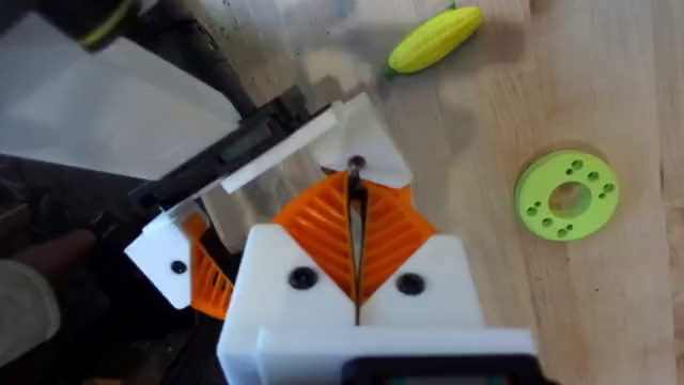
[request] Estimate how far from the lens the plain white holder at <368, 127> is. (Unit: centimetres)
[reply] 20.6 centimetres
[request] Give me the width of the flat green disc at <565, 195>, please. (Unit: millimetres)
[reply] 90 millimetres
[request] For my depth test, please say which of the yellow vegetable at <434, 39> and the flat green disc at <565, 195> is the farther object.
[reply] the flat green disc
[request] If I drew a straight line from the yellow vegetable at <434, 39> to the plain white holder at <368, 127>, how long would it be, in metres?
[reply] 0.158 metres
